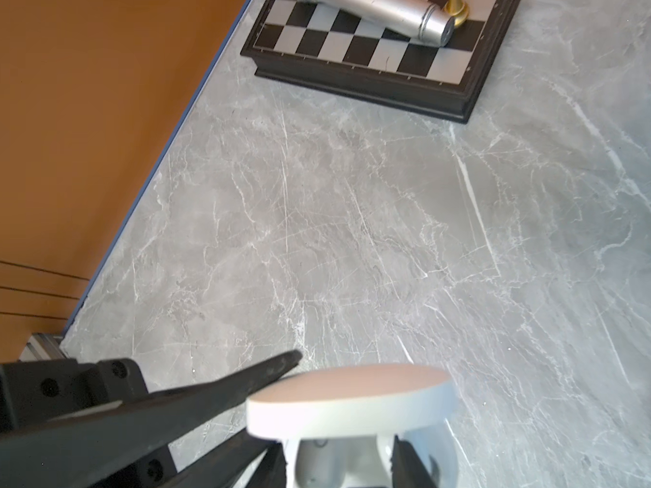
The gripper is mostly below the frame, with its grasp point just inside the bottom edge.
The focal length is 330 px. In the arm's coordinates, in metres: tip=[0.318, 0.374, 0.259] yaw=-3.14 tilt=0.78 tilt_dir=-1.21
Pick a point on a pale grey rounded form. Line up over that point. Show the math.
Pale grey rounded form: at (313, 469)
Spot straight below the gripper: (350, 453)
Offset right in the picture ≈ -0.011 m
Offset up in the picture ≈ -0.004 m
Picture right, in the arm's axes = (cos(yaw), sin(yaw)) = (cos(-3.14), sin(-3.14)) = (-1.000, -0.002)
Picture up, in the arm's axes = (-sin(yaw), cos(yaw)) = (0.002, -1.000)
Move = offset right × picture right + offset up × picture up = -0.011 × (-1.000, -0.002) + (-0.004) × (0.002, -1.000) = (0.011, 0.004) m
Target = tip + move = (0.318, 0.374) + (0.011, 0.004) = (0.329, 0.378) m
Length of the move = √(0.011² + 0.004²) = 0.012 m
Already lined up (within 0.02 m)? 0.012 < 0.02, so yes
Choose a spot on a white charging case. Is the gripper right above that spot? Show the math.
White charging case: at (369, 486)
Spot straight below the gripper: (350, 453)
Offset right in the picture ≈ 0.005 m
Offset up in the picture ≈ -0.009 m
Picture right, in the arm's axes = (cos(yaw), sin(yaw)) = (cos(-3.14), sin(-3.14)) = (-1.000, -0.002)
Picture up, in the arm's axes = (-sin(yaw), cos(yaw)) = (0.002, -1.000)
Move = offset right × picture right + offset up × picture up = 0.005 × (-1.000, -0.002) + (-0.009) × (0.002, -1.000) = (-0.005, 0.009) m
Target = tip + move = (0.318, 0.374) + (-0.005, 0.009) = (0.313, 0.383) m
Length of the move = √((-0.005)² + 0.009²) = 0.010 m
Lined up (within 0.02 m)? 0.010 < 0.02, so yes
